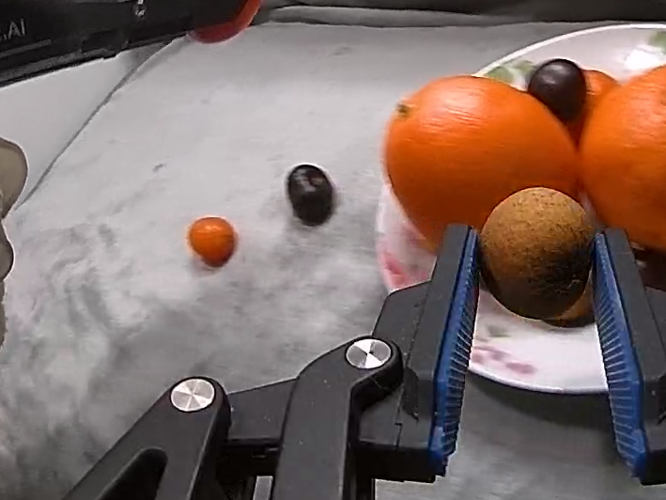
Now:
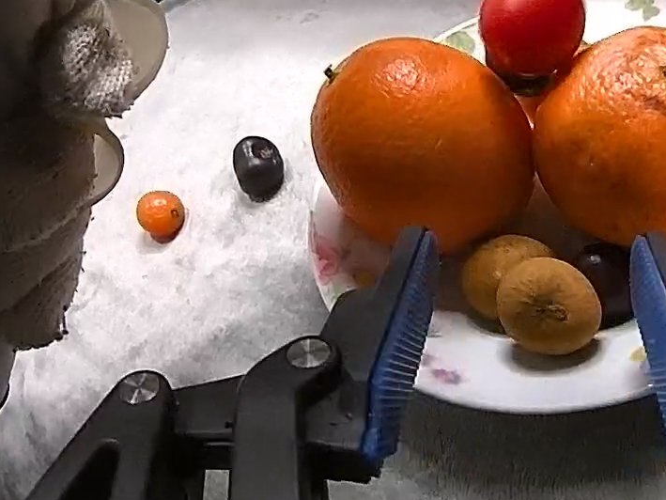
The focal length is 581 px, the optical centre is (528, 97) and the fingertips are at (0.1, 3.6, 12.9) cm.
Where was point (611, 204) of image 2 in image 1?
[652, 216]
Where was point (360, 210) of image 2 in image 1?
[434, 228]
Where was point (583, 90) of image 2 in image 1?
[627, 121]
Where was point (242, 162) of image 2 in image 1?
[296, 189]
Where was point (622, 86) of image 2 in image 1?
[660, 117]
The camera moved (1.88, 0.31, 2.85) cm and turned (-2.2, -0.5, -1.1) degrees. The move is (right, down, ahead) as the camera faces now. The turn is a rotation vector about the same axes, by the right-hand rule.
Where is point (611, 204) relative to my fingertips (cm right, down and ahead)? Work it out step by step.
In image 1: (652, 216)
Lens distortion: too large to triangulate
Depth by eye ≈ 15.3 cm
Right of the camera = (x - centre x) × depth / focal length = (611 - 528) × 15.3 / 581 = 2.2 cm
Down from the camera = (y - centre y) × depth / focal length = (204 - 97) × 15.3 / 581 = 2.8 cm
From the fingertips = (right, down, depth) - fingertips = (2.2, 2.8, 15.3) - (0.1, 3.6, 12.9) = (2.1, -0.8, 2.4) cm
If I closed now, would that point be between the fingertips? no
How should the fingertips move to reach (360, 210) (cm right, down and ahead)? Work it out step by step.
In image 1: (434, 228)
Lens distortion: small
Without the rotation = (434, 228) rotated by (2.2, 0.5, 1.1) degrees = (438, 203)
Parallax in x = 438 - 360 = 78 px
Pixels from centre = 438 - 528 = -90 px
Depth = (focal length × move right - pixels from centre × move ahead) / parallax = (581 × 1.88 - (-90) × 2.85) / 78 = (1092.28 - (-256.5)) / 78 = 1348.78 / 78 = 17.3 cm
Right of the camera ≈ -5.3 cm
Down from the camera ≈ 3.5 cm
From the fingertips = (right, down, depth) - fingertips = (-5.3, 3.5, 17.3) - (0.1, 3.6, 12.9) = (-5.4, -0.1, 4.4) cm
If I closed now, would that point be between the fingertips? no
